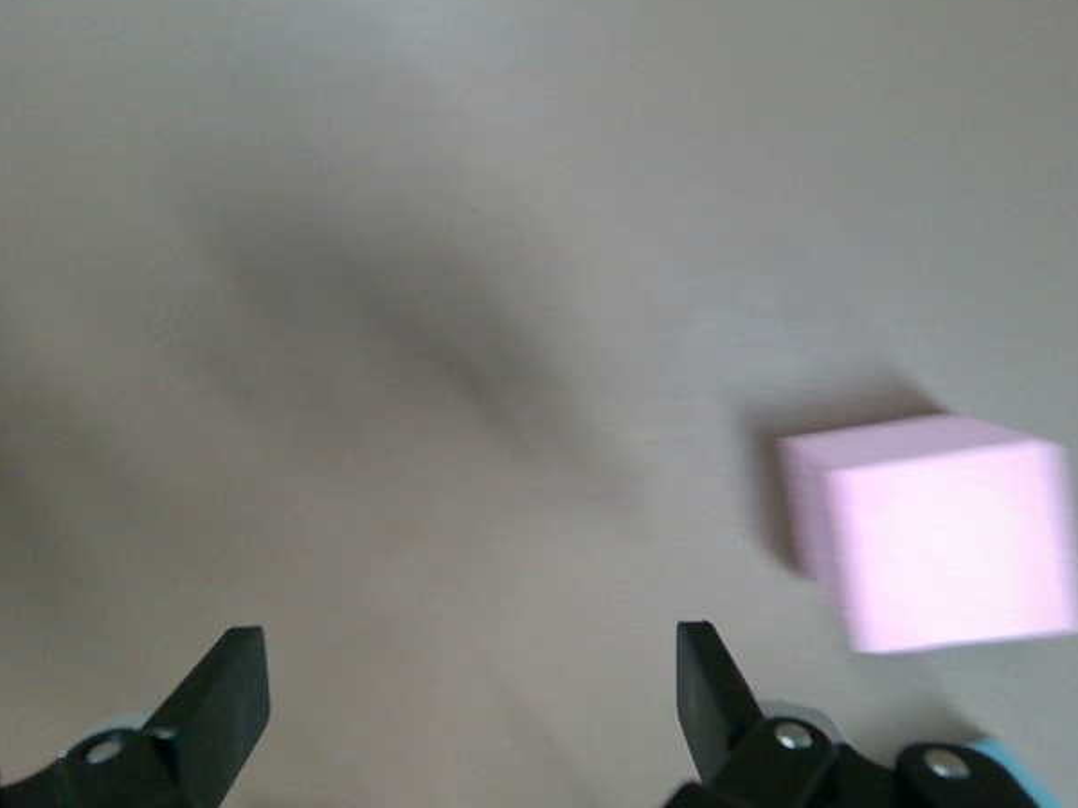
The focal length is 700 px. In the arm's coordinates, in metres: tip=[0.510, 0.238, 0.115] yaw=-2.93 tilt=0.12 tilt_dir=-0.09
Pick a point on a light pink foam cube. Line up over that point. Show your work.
Light pink foam cube: pixel (936, 519)
Spot straight below the gripper: (524, 501)
Offset right in the image: about 0.131 m
Offset up in the image: about 0.012 m (measured parallel to the ground, though from here the point appears below the landing spot)
Image right, in the arm's axes = (cos(yaw), sin(yaw)) = (cos(-2.93), sin(-2.93)) = (-0.978, -0.210)
Image up, in the arm's axes = (-sin(yaw), cos(yaw)) = (0.210, -0.978)
Move = offset right * image right + offset up * image up = 0.131 * (-0.978, -0.210) + 0.012 * (0.210, -0.978) = (-0.126, -0.039) m
New position = tip + move = (0.510, 0.238) + (-0.126, -0.039) = (0.384, 0.199) m
Length of the move = sqrt((-0.126)^2 + (-0.039)^2) = 0.132 m
Lined up before moving (within 0.02 m)? 0.132 >= 0.02, so no
